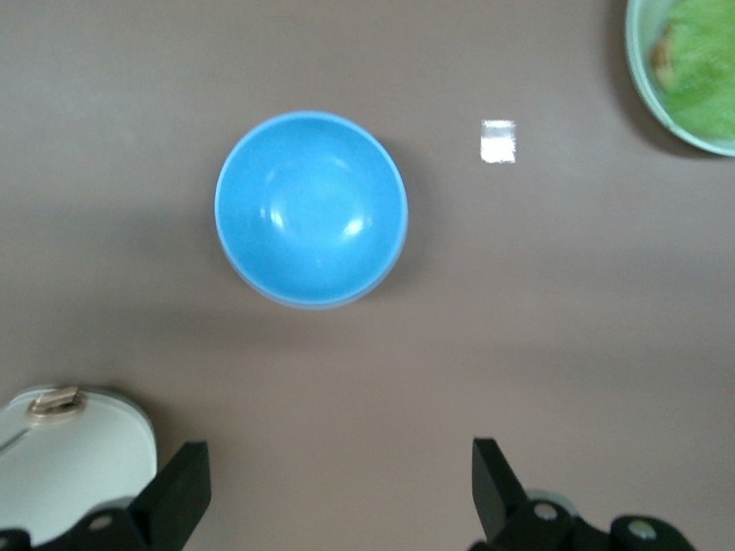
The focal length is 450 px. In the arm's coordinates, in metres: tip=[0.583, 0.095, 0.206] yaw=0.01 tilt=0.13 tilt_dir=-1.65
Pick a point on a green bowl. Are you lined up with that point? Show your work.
Green bowl: at (641, 33)
Going straight down, the gripper lands at: (361, 298)
Error right in the picture ≈ 0.206 m
Error up in the picture ≈ 0.196 m
Picture right, in the arm's axes = (cos(yaw), sin(yaw)) = (cos(0.01), sin(0.01)) = (1.000, 0.010)
Picture up, in the arm's axes = (-sin(yaw), cos(yaw)) = (-0.010, 1.000)
Move = error right * picture right + error up * picture up = 0.206 * (1.000, 0.010) + 0.196 * (-0.010, 1.000) = (0.204, 0.198) m
Target = tip + move = (0.583, 0.095) + (0.204, 0.198) = (0.787, 0.293) m
Length of the move = sqrt(0.204^2 + 0.198^2) = 0.284 m
Lined up (within 0.02 m)? 0.284 >= 0.02, so no
